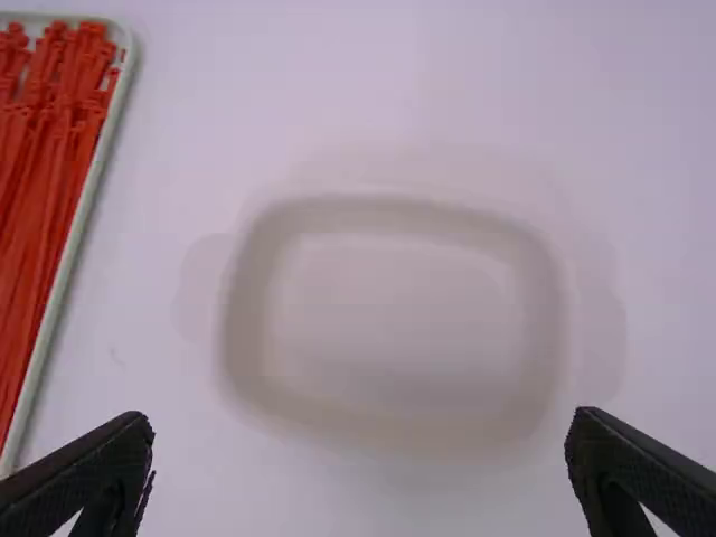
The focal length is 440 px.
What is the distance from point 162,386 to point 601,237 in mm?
290

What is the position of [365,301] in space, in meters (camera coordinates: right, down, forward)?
(0.004, 0.017, 0.273)

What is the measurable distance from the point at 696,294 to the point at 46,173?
0.430m

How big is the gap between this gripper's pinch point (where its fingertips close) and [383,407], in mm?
167

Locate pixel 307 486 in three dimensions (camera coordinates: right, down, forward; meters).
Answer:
(-0.030, 0.122, 0.252)

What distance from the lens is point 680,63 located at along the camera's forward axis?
0.985 feet

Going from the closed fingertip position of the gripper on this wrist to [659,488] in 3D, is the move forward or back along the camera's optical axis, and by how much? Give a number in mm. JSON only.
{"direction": "back", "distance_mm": 28}

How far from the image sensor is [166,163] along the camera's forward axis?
1.020 feet

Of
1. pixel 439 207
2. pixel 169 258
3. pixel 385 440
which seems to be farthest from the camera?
pixel 169 258

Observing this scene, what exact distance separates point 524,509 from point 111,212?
0.322 m

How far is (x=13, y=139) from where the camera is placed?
0.307 metres

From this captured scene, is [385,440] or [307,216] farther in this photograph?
[307,216]

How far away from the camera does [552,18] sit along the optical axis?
1.042 ft

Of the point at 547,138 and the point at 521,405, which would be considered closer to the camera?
the point at 521,405

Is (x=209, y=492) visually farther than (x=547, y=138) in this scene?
No

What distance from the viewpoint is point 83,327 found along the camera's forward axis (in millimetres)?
286

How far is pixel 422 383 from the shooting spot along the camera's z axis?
257 mm

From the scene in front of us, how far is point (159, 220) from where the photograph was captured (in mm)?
300

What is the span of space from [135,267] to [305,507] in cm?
18.7

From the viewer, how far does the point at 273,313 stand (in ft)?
0.898

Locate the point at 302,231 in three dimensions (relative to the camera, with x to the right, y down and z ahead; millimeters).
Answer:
(-36, -27, 278)

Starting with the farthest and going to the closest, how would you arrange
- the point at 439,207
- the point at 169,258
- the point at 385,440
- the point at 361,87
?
the point at 361,87 > the point at 169,258 > the point at 439,207 > the point at 385,440

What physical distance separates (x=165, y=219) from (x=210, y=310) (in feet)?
0.323

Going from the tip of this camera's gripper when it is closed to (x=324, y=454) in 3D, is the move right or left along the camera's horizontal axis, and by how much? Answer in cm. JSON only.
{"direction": "left", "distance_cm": 2.1}

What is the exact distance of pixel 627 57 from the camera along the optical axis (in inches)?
11.99

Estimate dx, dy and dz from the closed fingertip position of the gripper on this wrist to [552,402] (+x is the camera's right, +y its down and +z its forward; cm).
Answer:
(9.5, 2.9, 12.2)

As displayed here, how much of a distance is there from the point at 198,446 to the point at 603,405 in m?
0.238
